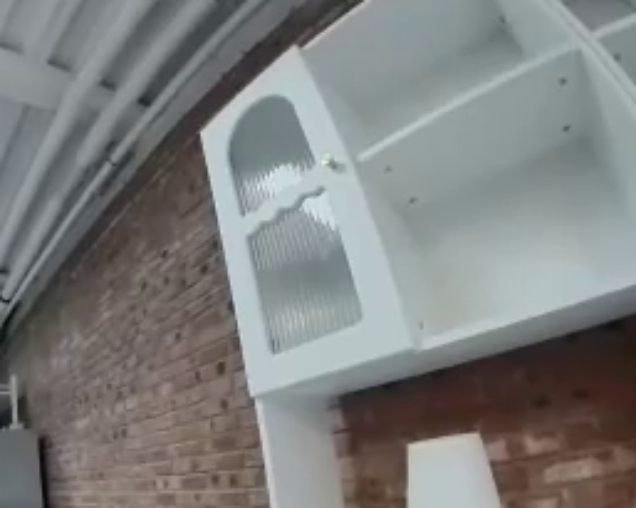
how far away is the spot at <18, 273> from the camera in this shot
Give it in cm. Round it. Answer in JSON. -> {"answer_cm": 198}
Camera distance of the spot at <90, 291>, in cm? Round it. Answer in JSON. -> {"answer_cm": 180}
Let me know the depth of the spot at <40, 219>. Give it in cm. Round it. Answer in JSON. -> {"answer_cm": 173}
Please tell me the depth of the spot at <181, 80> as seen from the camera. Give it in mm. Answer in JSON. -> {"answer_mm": 1442}
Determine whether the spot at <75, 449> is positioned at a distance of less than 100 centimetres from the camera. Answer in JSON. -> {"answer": false}
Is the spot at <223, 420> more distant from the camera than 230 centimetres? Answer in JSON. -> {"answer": false}
